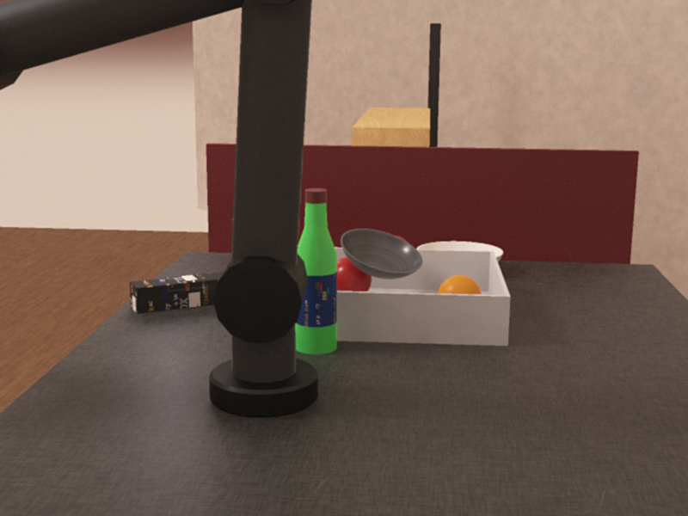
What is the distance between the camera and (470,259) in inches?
65.57

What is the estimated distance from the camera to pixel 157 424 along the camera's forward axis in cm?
110.2

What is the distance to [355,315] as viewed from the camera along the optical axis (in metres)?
1.397

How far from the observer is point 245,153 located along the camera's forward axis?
3.561 feet

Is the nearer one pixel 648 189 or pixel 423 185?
pixel 423 185

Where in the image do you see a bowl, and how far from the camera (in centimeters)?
(380, 254), 162.1 centimeters

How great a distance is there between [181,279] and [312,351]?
0.342 meters

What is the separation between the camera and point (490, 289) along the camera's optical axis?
1.634m

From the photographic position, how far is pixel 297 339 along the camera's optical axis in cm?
135.8

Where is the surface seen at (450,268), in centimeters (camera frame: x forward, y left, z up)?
(167.2, -18.7, -1.9)

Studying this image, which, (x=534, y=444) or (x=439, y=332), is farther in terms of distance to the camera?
(x=439, y=332)

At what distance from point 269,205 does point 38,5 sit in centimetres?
34.0

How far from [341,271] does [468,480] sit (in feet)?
2.145

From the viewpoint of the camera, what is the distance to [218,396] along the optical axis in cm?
113.9

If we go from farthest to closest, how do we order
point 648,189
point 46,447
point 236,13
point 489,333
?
point 236,13 > point 648,189 > point 489,333 > point 46,447

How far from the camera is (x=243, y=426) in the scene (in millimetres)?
1099

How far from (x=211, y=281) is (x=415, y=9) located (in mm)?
4294

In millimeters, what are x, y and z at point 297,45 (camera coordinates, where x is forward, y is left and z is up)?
(1059, 51, 237)
